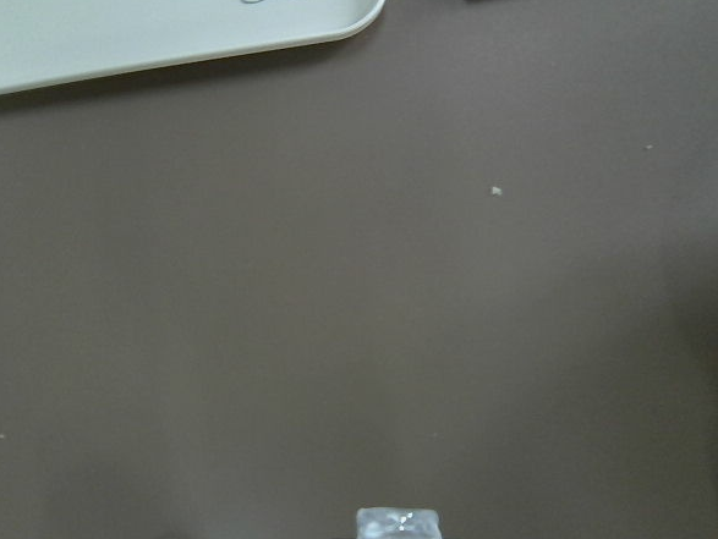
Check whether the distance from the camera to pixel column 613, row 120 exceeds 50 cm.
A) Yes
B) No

B

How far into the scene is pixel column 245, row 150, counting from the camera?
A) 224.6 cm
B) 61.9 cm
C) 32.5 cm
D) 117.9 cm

C

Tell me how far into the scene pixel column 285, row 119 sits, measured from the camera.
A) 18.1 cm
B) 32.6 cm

B

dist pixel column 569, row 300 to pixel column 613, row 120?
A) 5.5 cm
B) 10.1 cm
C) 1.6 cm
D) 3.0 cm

B

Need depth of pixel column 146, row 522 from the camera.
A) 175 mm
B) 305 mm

B

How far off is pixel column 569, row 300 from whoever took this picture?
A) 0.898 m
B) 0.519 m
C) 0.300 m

C

